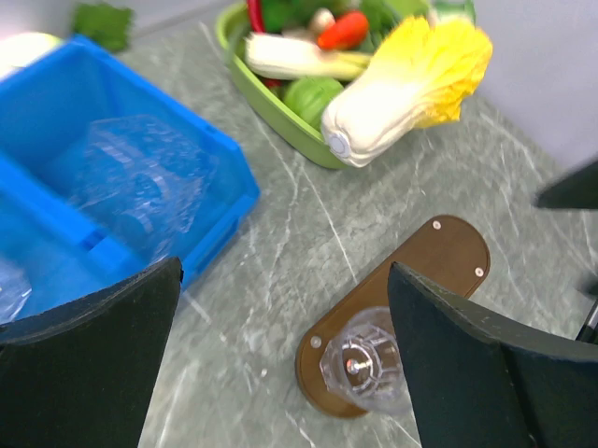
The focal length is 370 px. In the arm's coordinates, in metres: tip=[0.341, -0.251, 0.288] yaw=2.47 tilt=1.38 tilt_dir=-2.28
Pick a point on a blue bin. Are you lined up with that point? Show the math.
Blue bin: at (34, 186)
Where the gripper would land if lowered vertically: (237, 362)
Offset right in the image ≈ -0.185 m
Offset up in the image ≈ 0.110 m
Image right, in the arm's axes = (cos(yaw), sin(yaw)) = (cos(2.47), sin(2.47)) = (-0.783, 0.622)
Image up, in the arm's axes = (-sin(yaw), cos(yaw)) = (-0.622, -0.783)
Move = offset right · image right + offset up · image up = -0.185 · (-0.783, 0.622) + 0.110 · (-0.622, -0.783) = (0.076, -0.201) m
Goal = tip + move = (0.341, -0.251) + (0.076, -0.201) = (0.417, -0.452) m
Distance to move = √(0.076² + (-0.201)²) = 0.215 m
Lined up (within 0.02 m)? 0.215 ≥ 0.02, so no
